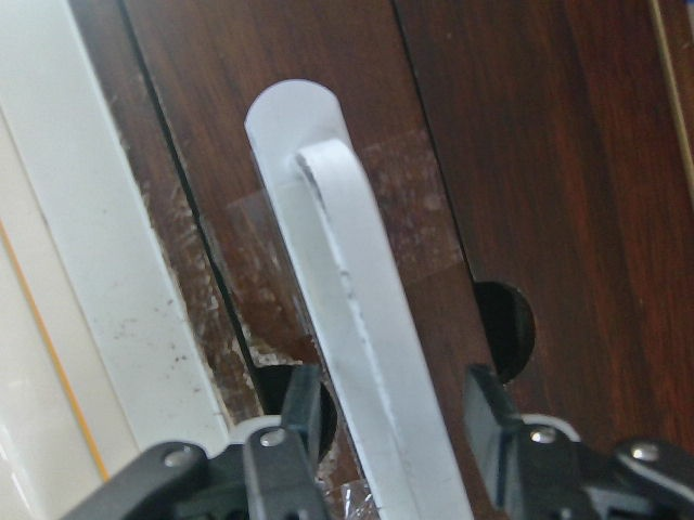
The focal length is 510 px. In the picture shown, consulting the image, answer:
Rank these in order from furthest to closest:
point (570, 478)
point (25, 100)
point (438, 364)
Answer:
point (438, 364), point (25, 100), point (570, 478)

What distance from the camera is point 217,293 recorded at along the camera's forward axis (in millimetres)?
155

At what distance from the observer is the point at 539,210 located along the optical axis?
181 mm

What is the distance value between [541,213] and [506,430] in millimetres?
92

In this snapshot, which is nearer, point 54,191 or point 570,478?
point 570,478

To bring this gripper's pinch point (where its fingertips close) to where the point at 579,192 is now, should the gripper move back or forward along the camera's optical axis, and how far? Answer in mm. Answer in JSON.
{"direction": "forward", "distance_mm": 24}

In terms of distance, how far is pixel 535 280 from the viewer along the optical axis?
0.597ft

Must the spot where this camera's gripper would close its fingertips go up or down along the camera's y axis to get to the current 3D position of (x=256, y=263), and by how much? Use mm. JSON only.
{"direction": "up", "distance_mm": 37}

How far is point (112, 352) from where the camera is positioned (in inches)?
6.10

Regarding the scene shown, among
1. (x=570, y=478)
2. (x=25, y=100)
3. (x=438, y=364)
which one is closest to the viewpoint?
(x=570, y=478)

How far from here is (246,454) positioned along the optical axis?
0.10 meters

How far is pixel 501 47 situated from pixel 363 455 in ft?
0.47

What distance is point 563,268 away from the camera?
18.4cm

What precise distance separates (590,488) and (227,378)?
106 millimetres

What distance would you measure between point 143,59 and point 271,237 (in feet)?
0.21

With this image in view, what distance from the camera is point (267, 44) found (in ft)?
0.50

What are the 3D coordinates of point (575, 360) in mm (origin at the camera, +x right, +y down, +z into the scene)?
(82, 38, 188)

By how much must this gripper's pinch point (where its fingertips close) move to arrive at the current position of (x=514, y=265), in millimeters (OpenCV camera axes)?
(45, -36, 21)

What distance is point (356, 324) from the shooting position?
0.435 ft

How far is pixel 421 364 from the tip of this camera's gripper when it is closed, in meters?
0.03

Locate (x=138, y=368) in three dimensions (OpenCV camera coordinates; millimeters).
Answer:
(-67, 34, 157)

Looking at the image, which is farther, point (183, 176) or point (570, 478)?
point (183, 176)

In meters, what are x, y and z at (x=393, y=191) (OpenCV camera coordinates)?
(0.012, -0.022, 0.166)

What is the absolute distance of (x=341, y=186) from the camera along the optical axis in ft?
0.42

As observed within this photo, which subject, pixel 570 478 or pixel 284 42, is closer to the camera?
pixel 570 478

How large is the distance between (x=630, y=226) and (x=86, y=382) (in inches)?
7.66

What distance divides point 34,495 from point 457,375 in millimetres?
139
